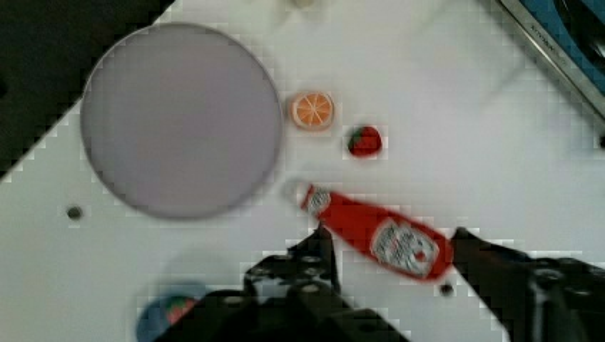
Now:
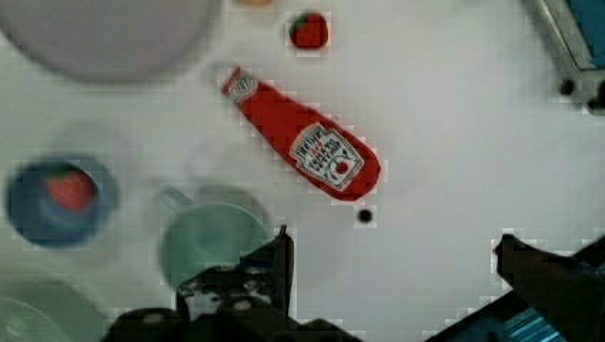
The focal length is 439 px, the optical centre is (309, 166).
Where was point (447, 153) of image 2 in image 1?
[344, 37]
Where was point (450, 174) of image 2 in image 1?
[350, 56]
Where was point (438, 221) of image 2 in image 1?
[346, 99]
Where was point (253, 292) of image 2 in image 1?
on the gripper
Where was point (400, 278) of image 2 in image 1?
[320, 153]
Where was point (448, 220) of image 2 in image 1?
[354, 96]
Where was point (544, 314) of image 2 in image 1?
on the gripper
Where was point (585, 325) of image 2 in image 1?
on the gripper
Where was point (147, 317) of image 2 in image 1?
on the gripper
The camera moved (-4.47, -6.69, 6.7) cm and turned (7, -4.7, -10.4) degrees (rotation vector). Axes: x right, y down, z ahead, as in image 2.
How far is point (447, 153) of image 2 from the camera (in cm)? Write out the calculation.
In image 1: (344, 37)
Lens distortion: small
With the camera's turn undone = (344, 37) rotated by (-7, 4.7, 10.4) degrees = (397, 104)
Shift in x = 397 - 447 = -50 px
Pixels from centre = 397 - 309 = 88 px
Depth = (focal length * move right - pixels from centre * move ahead) / shift = (439 * (-4.47) - 88 * 6.7) / (-50) = (-1962.33 - 589.6) / (-50) = -2551.93 / (-50) = 51.0 cm
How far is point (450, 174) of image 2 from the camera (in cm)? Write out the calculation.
In image 1: (350, 56)
Lens distortion: small
With the camera's turn undone = (350, 56) rotated by (-7, 4.7, 10.4) degrees = (400, 123)
Shift in y = 123 - 174 = -51 px
Pixels from centre = 123 - 166 = -43 px
Depth = (focal length * move down - pixels from centre * move ahead) / shift = (439 * (-6.69) - (-43) * 6.7) / (-51) = (-2936.91 - (-288.1)) / (-51) = -2648.81 / (-51) = 51.9 cm
